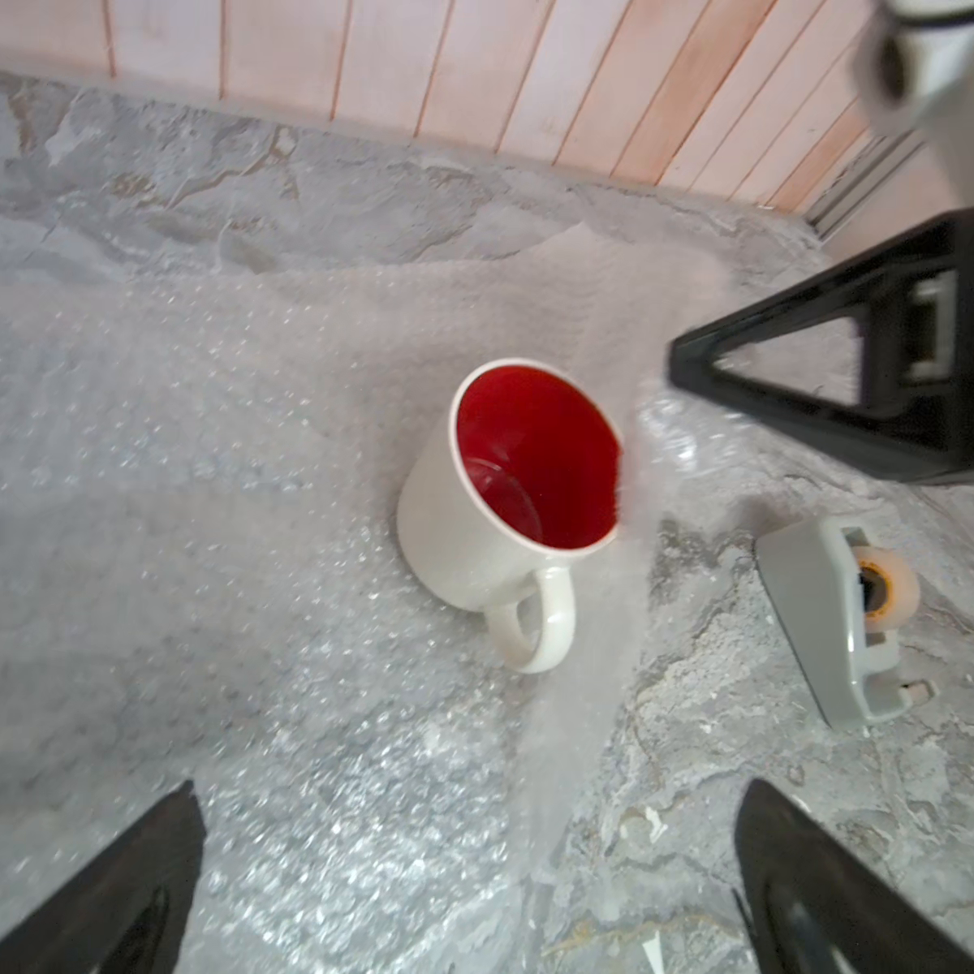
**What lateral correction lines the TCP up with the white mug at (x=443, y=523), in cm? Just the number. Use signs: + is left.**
1.0

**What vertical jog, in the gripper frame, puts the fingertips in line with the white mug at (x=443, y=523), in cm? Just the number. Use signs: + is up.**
-2.3

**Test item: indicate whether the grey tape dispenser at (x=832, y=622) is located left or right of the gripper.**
right

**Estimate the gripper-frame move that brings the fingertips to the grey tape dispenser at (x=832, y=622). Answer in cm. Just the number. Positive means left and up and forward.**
(-20.9, -11.4, 18.6)

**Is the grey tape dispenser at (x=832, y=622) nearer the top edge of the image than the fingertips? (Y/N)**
Y

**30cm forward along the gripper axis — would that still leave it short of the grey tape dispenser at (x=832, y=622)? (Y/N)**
N

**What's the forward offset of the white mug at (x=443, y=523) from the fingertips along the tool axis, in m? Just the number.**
0.133

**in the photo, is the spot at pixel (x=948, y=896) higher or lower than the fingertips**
lower

